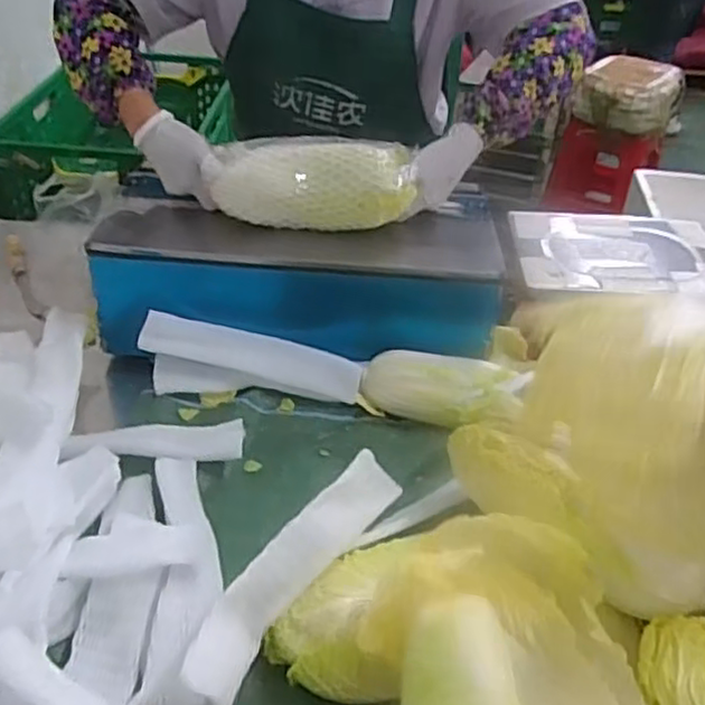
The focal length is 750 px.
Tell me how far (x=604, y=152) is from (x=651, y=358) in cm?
270.4

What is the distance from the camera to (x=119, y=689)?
591 mm

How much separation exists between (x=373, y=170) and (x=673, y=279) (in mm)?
445

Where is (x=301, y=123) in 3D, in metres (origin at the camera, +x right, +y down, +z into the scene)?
(-0.076, -0.340, 1.113)

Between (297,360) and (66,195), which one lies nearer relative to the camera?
(297,360)

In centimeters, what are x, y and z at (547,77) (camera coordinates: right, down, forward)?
(24.3, -34.3, 93.3)

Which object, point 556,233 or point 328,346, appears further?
point 556,233

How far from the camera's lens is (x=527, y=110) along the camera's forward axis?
0.931 meters

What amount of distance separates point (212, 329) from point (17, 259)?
1.238 feet

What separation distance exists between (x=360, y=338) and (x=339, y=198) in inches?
6.60

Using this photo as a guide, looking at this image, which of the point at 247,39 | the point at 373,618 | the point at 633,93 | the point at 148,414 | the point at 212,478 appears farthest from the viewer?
the point at 633,93

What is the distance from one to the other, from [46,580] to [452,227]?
2.032 ft

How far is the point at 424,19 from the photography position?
1031 mm

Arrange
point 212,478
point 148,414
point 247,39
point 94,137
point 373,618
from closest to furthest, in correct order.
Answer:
1. point 373,618
2. point 212,478
3. point 148,414
4. point 247,39
5. point 94,137

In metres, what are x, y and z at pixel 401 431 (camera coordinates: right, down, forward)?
(0.056, 0.090, 0.856)

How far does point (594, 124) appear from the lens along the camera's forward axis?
2.690m

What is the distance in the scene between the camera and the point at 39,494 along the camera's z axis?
66.6cm

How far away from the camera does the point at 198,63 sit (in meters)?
1.770

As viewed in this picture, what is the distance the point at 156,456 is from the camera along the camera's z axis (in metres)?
0.752

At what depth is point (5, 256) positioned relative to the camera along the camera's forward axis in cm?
107.5

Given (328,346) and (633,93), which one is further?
(633,93)

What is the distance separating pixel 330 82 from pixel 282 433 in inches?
21.10

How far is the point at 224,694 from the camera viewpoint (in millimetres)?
560
